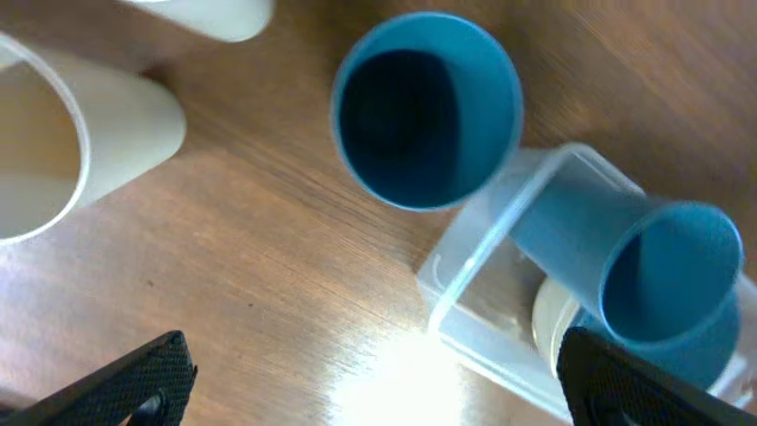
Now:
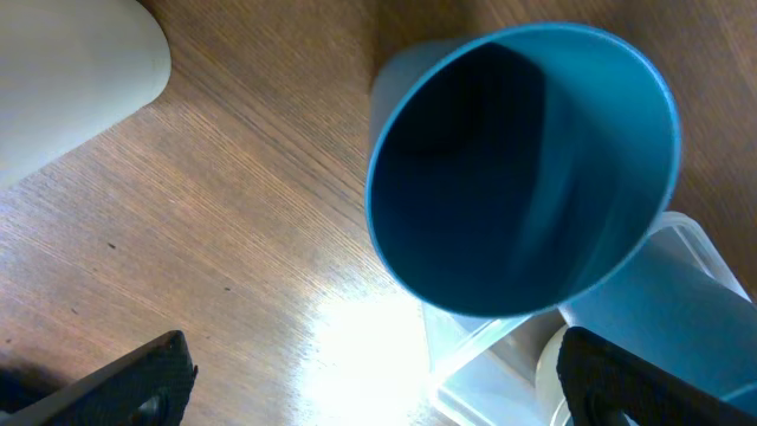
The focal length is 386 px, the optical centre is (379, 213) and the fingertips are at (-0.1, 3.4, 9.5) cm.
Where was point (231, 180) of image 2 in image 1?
[241, 206]
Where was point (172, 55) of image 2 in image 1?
[186, 116]
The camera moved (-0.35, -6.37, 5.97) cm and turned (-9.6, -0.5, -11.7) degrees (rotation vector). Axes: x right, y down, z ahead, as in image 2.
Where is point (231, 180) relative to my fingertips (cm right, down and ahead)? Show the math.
Match in image 1: (241, 206)
Lens distortion: small
With the camera's turn undone = (241, 206) rotated by (9.6, 0.5, 11.7) degrees = (253, 113)
Disparity in y = 113 - 180 = -67 px
Pixels from centre = 113 - 213 = -100 px
Depth = (focal length × move down - pixels from centre × move ahead) / disparity = (386 × (-6.37) - (-100) × 5.97) / (-67) = (-2458.82 - (-597)) / (-67) = -1861.82 / (-67) = 27.8 cm
Right of the camera = (x - centre x) × depth / focal length = (231 - 379) × 27.8 / 386 = -10.7 cm
Down from the camera = (y - centre y) × depth / focal length = (180 - 213) × 27.8 / 386 = -2.4 cm
From the fingertips = (right, down, depth) - fingertips = (-10.7, -2.4, 27.8) - (-0.1, 3.4, 9.5) = (-10.6, -5.8, 18.3) cm
If I closed now, would that point be between the fingertips? no
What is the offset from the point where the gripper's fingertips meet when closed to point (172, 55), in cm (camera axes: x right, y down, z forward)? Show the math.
Match in image 1: (186, 116)
Lens distortion: small
With the camera's turn undone = (186, 116) rotated by (9.6, 0.5, 11.7) degrees = (209, 4)
Disparity in y = 4 - 55 = -51 px
Pixels from centre = 4 - 213 = -209 px
Depth = (focal length × move down - pixels from centre × move ahead) / disparity = (386 × (-6.37) - (-209) × 5.97) / (-51) = (-2458.82 - (-1247.73)) / (-51) = -1211.09 / (-51) = 23.7 cm
Right of the camera ≈ -12.9 cm
Down from the camera ≈ -9.9 cm
From the fingertips = (right, down, depth) - fingertips = (-12.9, -9.9, 23.7) - (-0.1, 3.4, 9.5) = (-12.8, -13.3, 14.2) cm
If I closed now, would that point be between the fingertips? no
